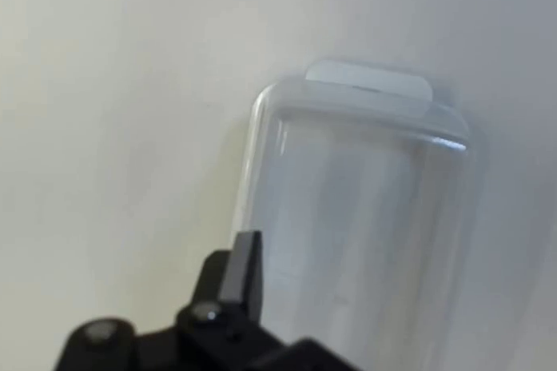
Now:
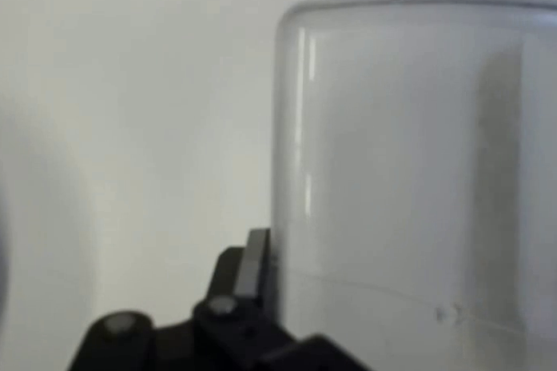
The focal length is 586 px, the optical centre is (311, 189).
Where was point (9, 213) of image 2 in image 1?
out of view
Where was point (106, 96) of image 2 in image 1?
out of view
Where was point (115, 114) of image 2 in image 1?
out of view
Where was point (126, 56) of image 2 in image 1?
out of view
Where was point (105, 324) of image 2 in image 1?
on the gripper
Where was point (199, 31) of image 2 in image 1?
out of view
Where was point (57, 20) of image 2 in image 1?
out of view
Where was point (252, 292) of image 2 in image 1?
on the gripper
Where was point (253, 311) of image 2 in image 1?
on the gripper
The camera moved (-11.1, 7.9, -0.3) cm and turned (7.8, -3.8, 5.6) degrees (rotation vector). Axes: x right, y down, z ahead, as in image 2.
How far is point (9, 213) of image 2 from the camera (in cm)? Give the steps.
In image 1: out of view, so can't triangulate
Estimated depth ~ 32.5 cm
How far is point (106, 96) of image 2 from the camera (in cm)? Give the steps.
In image 1: out of view, so can't triangulate
Estimated depth ~ 31.5 cm
